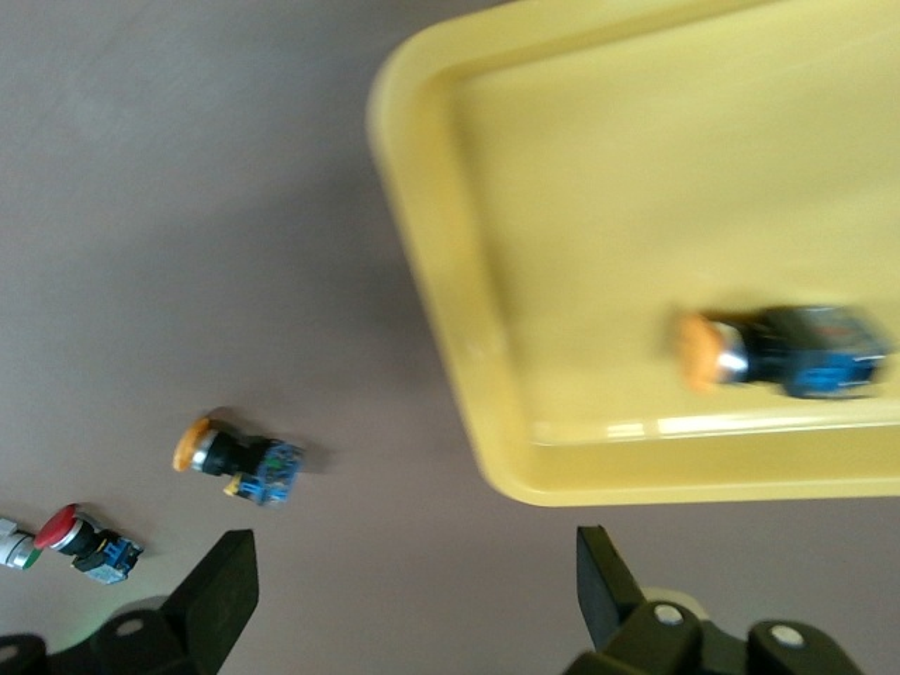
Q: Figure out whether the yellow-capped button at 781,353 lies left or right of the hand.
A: Right for the yellow-capped button at 781,353.
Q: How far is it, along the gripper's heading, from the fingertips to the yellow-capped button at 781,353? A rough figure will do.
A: 8 cm from the fingertips.
